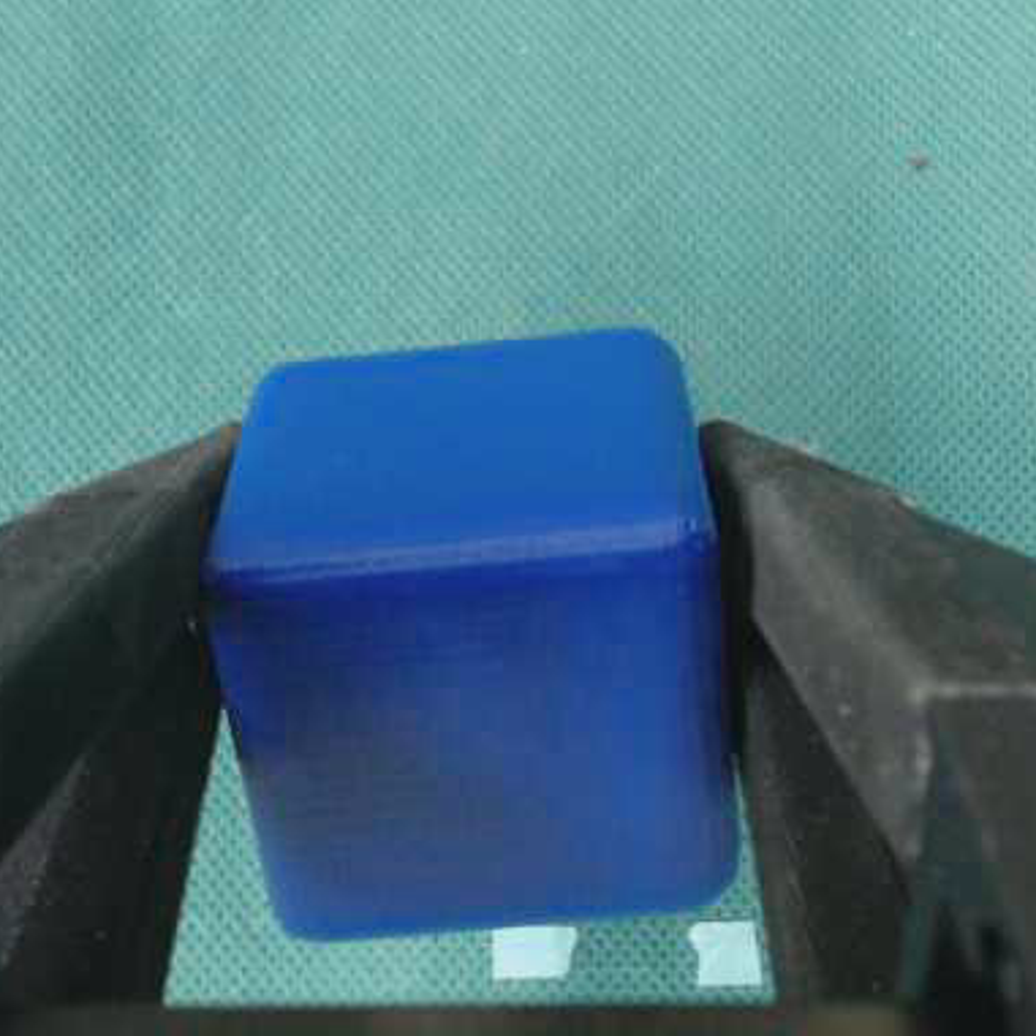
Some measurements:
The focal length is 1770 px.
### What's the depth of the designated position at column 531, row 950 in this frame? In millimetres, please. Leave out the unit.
195

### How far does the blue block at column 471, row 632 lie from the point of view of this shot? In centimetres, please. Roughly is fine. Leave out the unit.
13

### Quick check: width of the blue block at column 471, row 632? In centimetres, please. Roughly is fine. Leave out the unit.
4

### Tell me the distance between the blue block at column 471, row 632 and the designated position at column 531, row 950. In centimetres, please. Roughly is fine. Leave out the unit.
8

